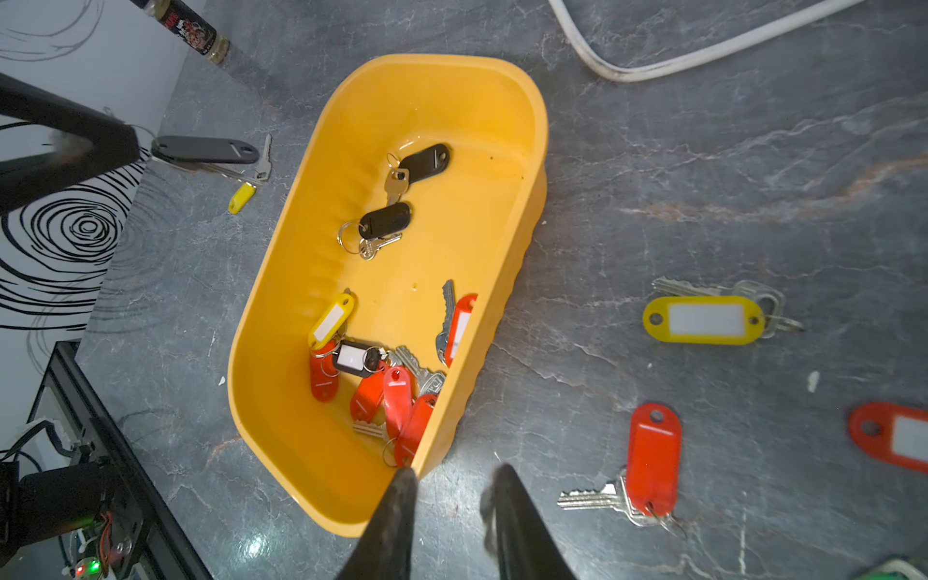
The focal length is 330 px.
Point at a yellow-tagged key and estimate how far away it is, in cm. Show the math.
Location: (681, 319)
Edges: (704, 297), (704, 343)
Apparent span = 343 - 297 = 46 px
Physical span: about 2.2 cm
Depth = focal length * physical span / apparent span = 330 * 2.2 / 46 = 15.8 cm
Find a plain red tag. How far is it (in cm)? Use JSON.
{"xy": [652, 470], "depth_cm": 16.0}
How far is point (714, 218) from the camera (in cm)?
16.9
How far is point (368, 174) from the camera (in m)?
0.261
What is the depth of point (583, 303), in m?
0.190
